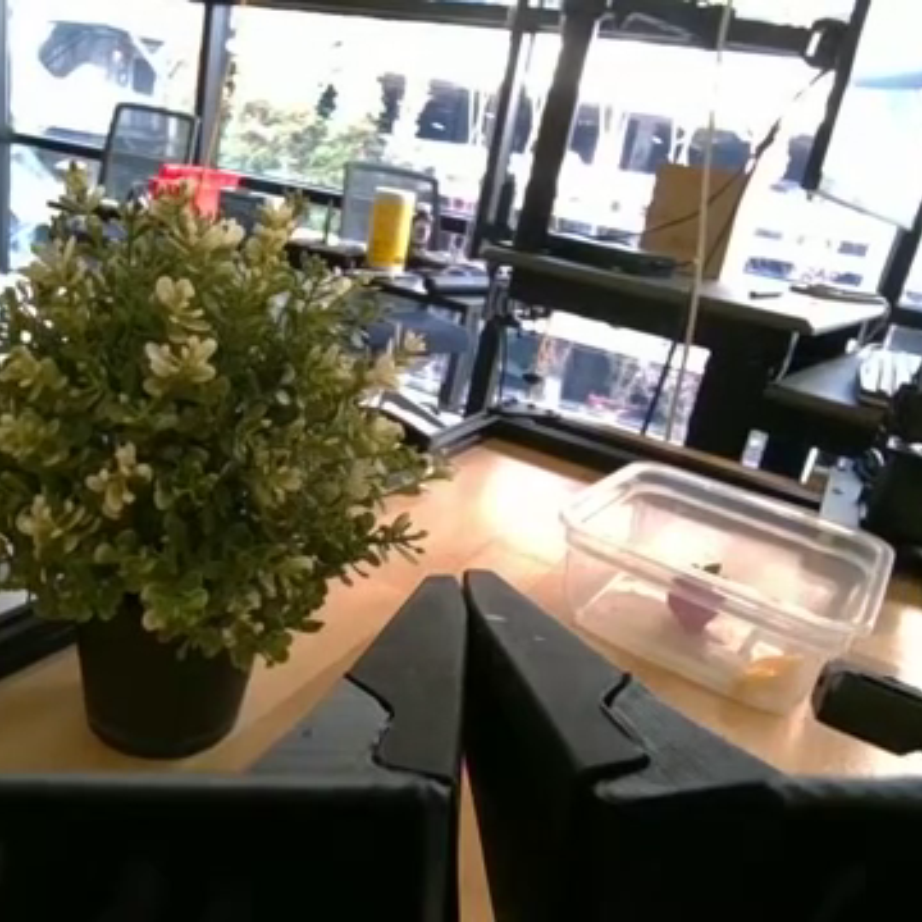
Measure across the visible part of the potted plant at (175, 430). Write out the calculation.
Actual size: about 14.6 cm
Edges: (18, 591), (330, 272)
Apparent size = sqrt((330 - 18)^2 + (591 - 272)^2) = 446 px
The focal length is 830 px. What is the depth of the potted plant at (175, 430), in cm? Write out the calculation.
Depth = focal length * actual size / apparent size = 830 * 14.6 / 446 = 27.2 cm
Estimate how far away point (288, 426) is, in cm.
26.2
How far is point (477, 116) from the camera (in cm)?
329.4
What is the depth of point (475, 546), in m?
0.574
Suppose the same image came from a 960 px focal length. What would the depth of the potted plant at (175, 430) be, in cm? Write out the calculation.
Depth = focal length * actual size / apparent size = 960 * 14.6 / 446 = 31.4 cm
